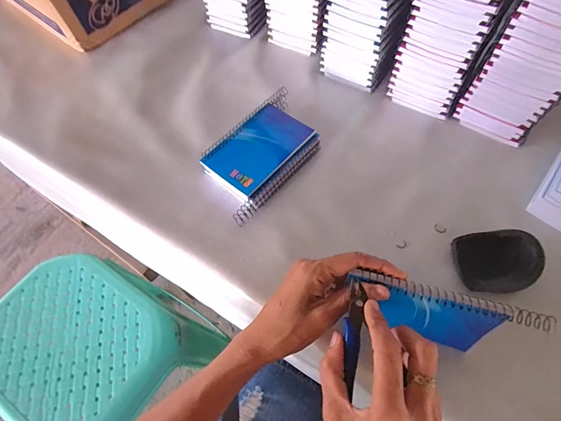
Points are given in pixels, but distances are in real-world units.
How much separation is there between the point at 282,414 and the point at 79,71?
0.597 m

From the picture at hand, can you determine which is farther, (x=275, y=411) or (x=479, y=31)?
(x=275, y=411)

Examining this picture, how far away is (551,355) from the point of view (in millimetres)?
325

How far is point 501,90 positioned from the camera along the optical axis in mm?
418

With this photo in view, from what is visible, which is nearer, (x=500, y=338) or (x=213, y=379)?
(x=213, y=379)

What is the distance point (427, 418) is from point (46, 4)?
65.7 centimetres

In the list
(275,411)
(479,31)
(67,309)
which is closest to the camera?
(479,31)

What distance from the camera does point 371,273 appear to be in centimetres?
28.7

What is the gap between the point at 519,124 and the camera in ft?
1.423

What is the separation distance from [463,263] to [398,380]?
18.9cm

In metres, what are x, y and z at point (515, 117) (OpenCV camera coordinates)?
(0.298, -0.118, 0.430)

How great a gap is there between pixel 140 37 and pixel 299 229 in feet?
1.441

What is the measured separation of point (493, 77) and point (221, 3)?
16.47 inches

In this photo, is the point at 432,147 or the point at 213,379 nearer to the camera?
the point at 213,379

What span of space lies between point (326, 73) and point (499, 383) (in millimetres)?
450

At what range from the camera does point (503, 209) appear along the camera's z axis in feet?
1.345

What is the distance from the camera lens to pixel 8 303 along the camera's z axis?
59.3 centimetres

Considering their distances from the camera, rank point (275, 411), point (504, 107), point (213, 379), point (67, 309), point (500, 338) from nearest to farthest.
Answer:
point (213, 379) < point (500, 338) < point (504, 107) < point (275, 411) < point (67, 309)

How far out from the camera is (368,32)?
444 mm

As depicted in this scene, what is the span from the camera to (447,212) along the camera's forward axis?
0.410 m

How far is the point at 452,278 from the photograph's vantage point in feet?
1.174

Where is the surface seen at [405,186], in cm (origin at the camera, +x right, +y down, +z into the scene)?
(15.9, -3.0, 43.1)

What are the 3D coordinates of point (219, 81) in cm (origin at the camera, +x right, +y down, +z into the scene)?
(-9.5, -20.1, 53.0)
